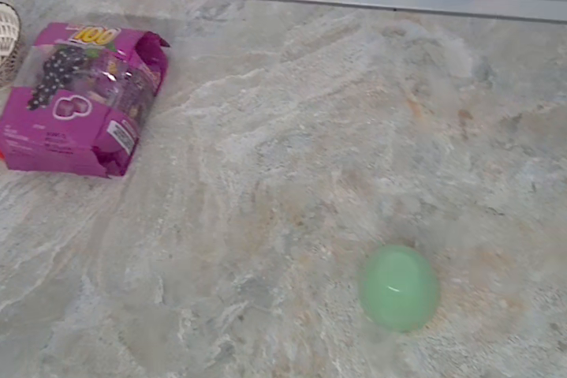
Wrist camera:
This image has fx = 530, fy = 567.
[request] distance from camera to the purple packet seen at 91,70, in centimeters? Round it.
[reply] Approximately 53 centimeters.
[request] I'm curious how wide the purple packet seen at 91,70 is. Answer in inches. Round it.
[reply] About 6 inches, judging by the image.
